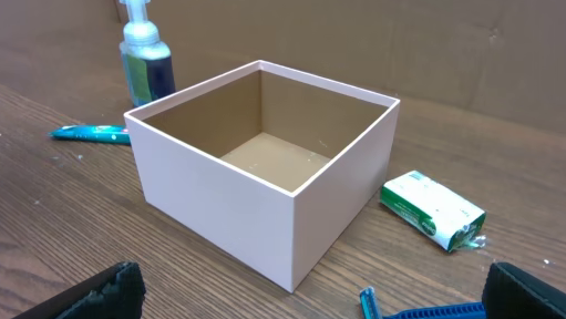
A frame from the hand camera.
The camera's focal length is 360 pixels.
distance camera the spot at (233,79)
Answer:
Approx. 413mm.
How far is the spot at (217,315) from me, looking through this camera?
Answer:
Approx. 276mm.
How far back from the lens is the spot at (155,57)?
Answer:
Approx. 475mm.
Which one is closer up, the spot at (318,67) or the spot at (281,112)?
Answer:
The spot at (281,112).
What is the depth value of the spot at (236,123)?
Answer:
Approx. 448mm.
Find the distance between the spot at (281,112) and the spot at (155,57).
Answer:
Approx. 180mm.
